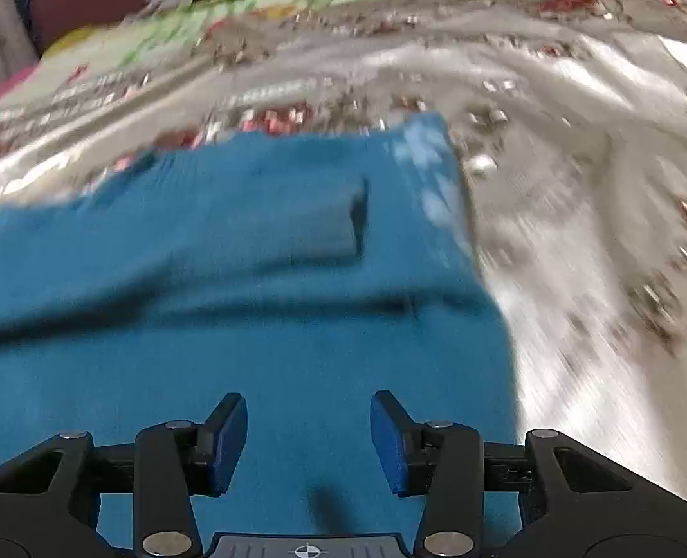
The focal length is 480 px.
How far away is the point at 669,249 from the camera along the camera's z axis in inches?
9.97

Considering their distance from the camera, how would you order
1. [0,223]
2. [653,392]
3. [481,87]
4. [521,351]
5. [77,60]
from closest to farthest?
[653,392], [521,351], [0,223], [481,87], [77,60]

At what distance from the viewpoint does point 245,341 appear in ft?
0.89

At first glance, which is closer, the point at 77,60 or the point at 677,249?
the point at 677,249

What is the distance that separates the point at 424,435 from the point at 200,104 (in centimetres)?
57.7

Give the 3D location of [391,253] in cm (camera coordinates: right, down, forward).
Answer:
(2.8, -1.5, 27.6)

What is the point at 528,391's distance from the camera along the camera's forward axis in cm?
22.2

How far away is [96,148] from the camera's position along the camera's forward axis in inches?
21.86

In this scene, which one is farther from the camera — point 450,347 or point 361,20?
point 361,20

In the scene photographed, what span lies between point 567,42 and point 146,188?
0.48 m

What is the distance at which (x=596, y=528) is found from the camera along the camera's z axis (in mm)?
55

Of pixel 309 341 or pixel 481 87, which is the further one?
pixel 481 87

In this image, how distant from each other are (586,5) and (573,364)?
0.54 m

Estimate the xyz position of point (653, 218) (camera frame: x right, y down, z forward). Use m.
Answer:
(0.213, -0.042, 0.277)

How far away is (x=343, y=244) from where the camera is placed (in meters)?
0.29

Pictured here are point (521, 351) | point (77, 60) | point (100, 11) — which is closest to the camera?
point (521, 351)

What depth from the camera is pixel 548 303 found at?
0.26 metres

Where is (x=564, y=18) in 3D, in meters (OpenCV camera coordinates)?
(0.290, -0.335, 0.505)

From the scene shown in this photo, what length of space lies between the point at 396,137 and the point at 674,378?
0.25 metres

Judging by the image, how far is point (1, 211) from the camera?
383mm

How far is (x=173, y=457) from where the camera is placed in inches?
3.06

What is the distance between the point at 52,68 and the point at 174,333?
3.741 feet

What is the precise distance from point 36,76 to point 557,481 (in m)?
1.38
